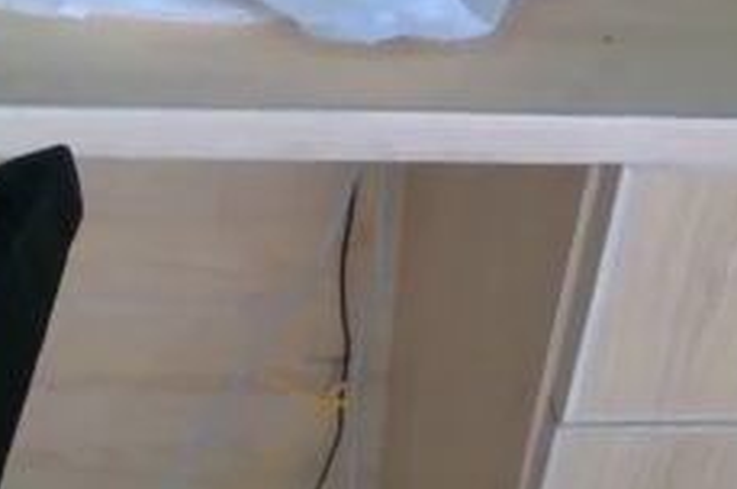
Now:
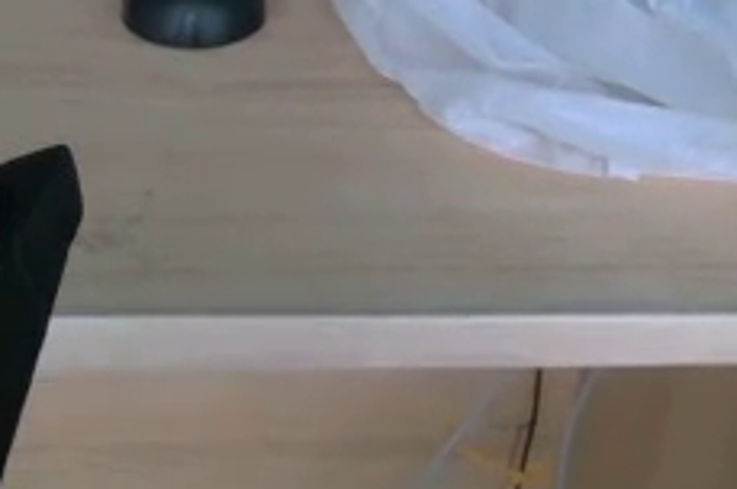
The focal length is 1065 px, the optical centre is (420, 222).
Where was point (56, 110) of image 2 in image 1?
out of view
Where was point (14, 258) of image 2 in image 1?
on the gripper
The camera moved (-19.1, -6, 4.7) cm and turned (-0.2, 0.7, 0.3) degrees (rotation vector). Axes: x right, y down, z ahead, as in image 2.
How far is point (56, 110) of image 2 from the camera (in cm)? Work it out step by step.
Same point in image 1: out of view, so can't triangulate
Depth: about 33.3 cm
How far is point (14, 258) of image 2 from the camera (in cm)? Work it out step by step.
Same point in image 1: it moves with the camera, so can't triangulate
Depth: about 10.9 cm
